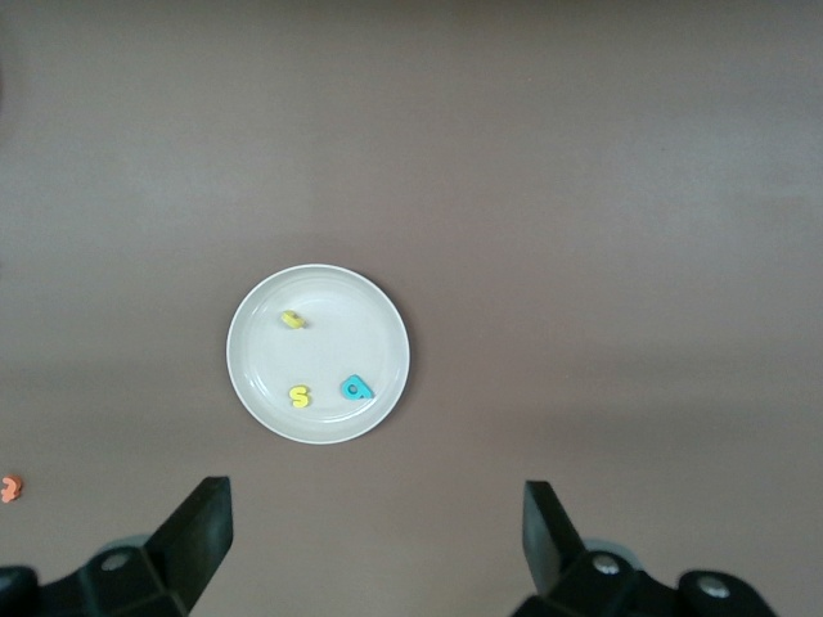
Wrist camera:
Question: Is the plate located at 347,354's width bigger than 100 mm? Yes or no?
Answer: Yes

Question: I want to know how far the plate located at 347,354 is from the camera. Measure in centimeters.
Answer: 55.8 cm

